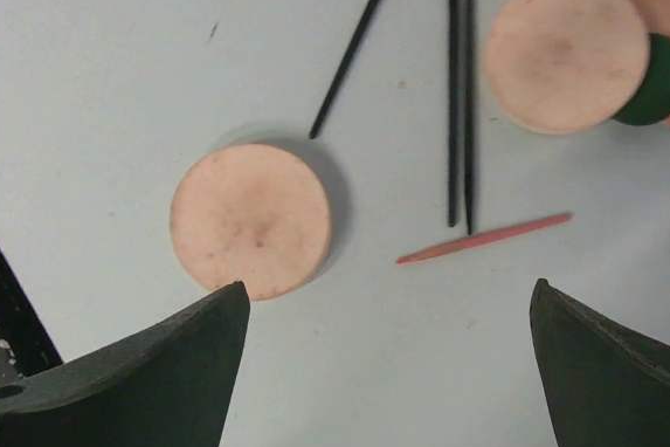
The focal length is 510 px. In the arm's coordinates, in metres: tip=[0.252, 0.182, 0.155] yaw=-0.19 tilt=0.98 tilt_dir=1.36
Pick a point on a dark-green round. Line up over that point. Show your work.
Dark-green round: pixel (662, 96)
Spot straight below the gripper: (382, 288)
Offset right in the image ≈ 0.157 m
Offset up in the image ≈ 0.107 m
Image right, in the arm's axes = (cos(yaw), sin(yaw)) = (cos(-0.19), sin(-0.19)) = (0.982, -0.189)
Image up, in the arm's axes = (-sin(yaw), cos(yaw)) = (0.189, 0.982)
Move = offset right × image right + offset up × image up = 0.157 × (0.982, -0.189) + 0.107 × (0.189, 0.982) = (0.174, 0.075) m
New position = tip + move = (0.252, 0.182) + (0.174, 0.075) = (0.426, 0.257) m
Distance to move = √(0.174² + 0.075²) = 0.189 m
Lined up to begin with (within 0.02 m)? 0.189 ≥ 0.02, so no
